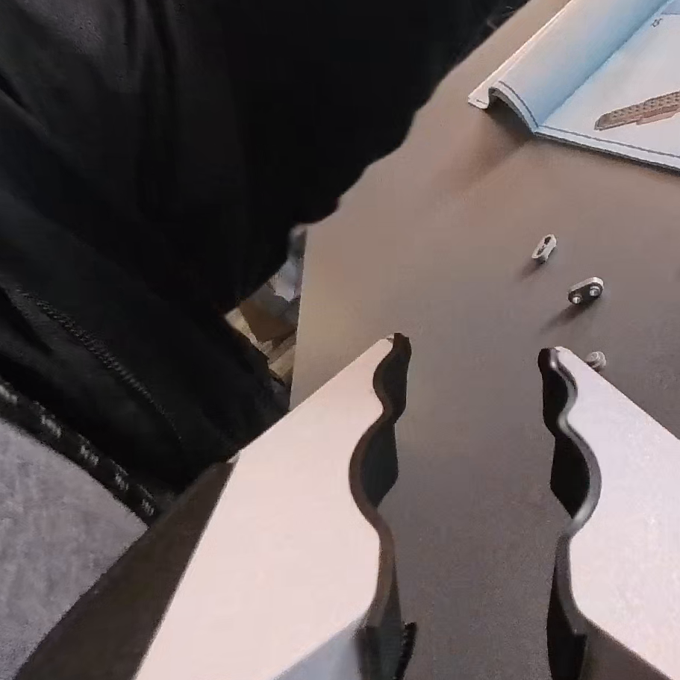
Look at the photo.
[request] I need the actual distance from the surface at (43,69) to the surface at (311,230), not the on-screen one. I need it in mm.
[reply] 361mm
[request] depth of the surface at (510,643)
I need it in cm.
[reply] 16.6cm
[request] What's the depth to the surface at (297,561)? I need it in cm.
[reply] 7.8cm
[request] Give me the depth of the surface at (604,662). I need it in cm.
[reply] 6.0cm
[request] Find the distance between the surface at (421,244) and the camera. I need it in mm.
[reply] 417mm
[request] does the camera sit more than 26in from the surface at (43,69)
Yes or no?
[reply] No
